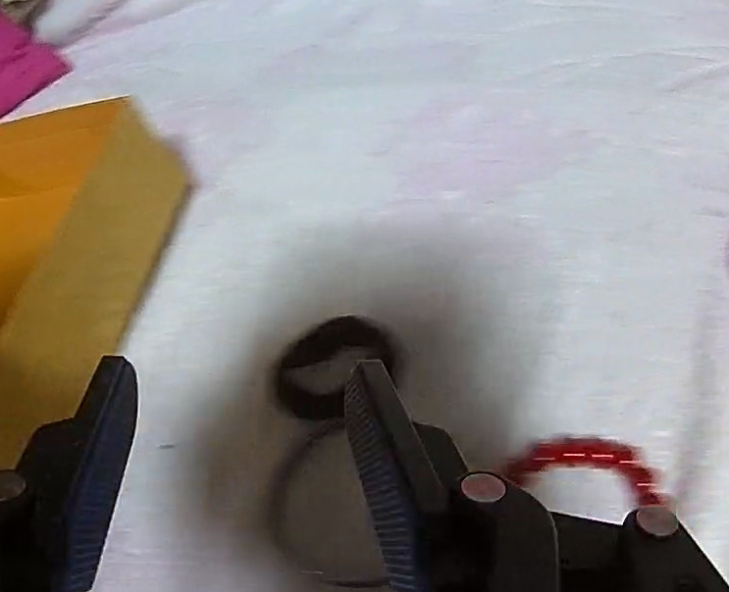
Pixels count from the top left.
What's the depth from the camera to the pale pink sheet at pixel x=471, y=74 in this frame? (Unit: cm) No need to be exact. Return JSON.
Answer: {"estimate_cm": 30}
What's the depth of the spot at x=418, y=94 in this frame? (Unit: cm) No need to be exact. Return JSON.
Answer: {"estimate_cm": 31}
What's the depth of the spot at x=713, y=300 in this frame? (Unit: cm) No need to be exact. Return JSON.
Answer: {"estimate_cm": 20}
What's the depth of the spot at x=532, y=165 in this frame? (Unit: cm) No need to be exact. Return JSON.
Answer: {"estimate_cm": 26}
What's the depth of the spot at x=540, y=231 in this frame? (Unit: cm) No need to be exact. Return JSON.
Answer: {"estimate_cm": 24}
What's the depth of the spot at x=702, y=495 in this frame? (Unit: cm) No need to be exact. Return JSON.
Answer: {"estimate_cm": 16}
